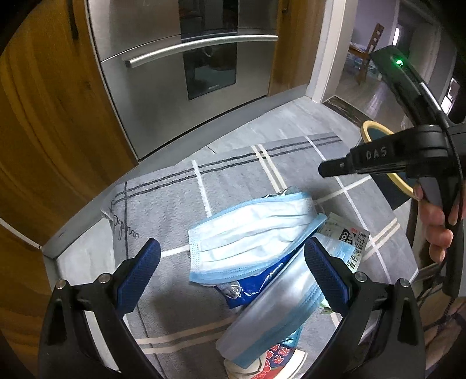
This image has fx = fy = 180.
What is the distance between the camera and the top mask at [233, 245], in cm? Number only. 21.1
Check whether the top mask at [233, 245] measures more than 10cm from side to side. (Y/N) N.
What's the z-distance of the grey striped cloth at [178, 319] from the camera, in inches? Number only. 6.9
